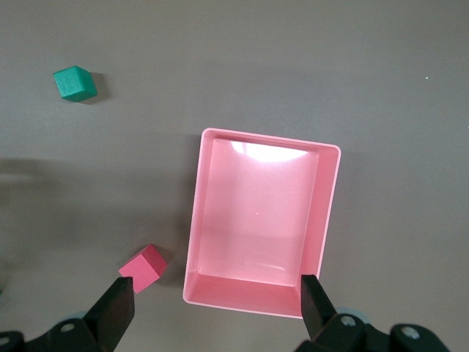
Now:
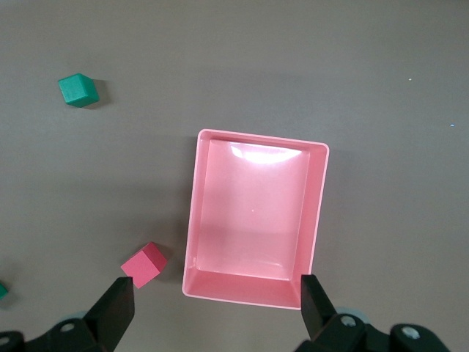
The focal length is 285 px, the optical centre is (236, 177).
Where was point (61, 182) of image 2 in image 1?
[56, 180]
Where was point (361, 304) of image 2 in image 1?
[368, 312]
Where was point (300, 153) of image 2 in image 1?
[307, 154]
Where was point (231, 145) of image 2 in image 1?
[236, 145]
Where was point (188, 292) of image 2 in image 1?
[189, 298]
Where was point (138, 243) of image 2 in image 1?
[136, 245]
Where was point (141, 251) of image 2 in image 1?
[140, 254]
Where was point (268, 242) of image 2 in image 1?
[273, 246]
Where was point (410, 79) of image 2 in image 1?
[426, 78]
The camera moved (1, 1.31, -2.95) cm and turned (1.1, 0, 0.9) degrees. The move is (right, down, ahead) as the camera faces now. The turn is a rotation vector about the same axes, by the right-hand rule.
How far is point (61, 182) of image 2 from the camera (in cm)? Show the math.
Same point in image 1: (56, 180)
Lens distortion: small
Corrected for the turn = (56, 180) rotated by (-1.1, 0, -0.9) degrees = (56, 188)
Disparity in y = 188 − 182 = 6 px, too small to triangulate
Estimated depth ≈ 63.2 cm
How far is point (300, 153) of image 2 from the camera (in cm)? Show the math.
Same point in image 1: (307, 154)
Lens distortion: small
Corrected for the turn = (307, 154) rotated by (-1.1, 0, -0.9) degrees = (307, 158)
Disparity in x = 307 − 300 = 7 px, too small to triangulate
Estimated depth ≈ 61.0 cm
